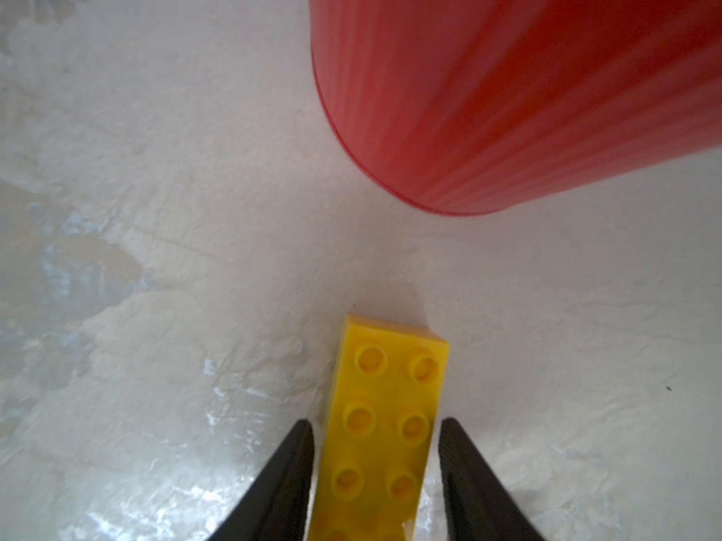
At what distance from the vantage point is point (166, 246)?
0.102 meters

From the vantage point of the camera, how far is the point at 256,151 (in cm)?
10.4

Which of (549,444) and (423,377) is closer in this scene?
(423,377)

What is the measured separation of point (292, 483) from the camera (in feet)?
0.252

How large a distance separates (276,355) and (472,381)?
73 mm

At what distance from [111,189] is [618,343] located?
0.194 meters

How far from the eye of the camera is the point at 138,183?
0.100 m

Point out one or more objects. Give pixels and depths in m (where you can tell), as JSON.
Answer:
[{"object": "yellow brick", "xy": [388, 374], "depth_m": 0.093}, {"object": "red cup", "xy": [535, 94]}]

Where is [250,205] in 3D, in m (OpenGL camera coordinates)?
(-0.037, 0.020, -0.104)

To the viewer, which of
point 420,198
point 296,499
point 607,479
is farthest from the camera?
point 607,479

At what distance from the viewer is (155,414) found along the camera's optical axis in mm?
103

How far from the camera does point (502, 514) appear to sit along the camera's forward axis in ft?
0.196

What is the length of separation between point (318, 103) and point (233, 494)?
0.419 feet

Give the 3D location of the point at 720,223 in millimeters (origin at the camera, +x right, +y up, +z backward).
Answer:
(158, 19, -125)

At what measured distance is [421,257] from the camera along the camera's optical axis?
111 millimetres

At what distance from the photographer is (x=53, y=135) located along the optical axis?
0.321 ft

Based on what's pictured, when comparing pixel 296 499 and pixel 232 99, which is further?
pixel 232 99

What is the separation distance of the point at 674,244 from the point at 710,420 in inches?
2.96
